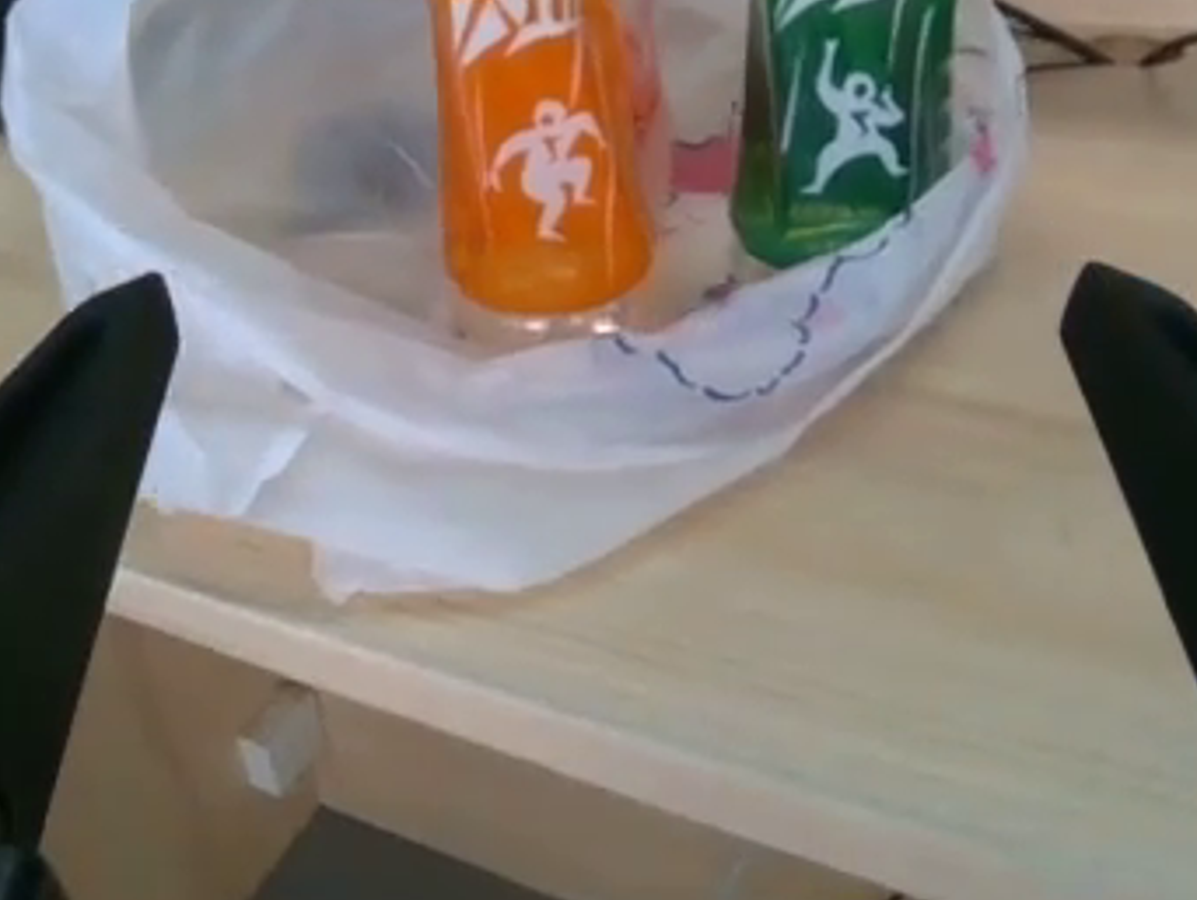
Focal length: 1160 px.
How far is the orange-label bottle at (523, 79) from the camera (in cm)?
33.1
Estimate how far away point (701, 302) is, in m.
0.386
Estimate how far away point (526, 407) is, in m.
0.311
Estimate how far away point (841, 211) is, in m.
0.345
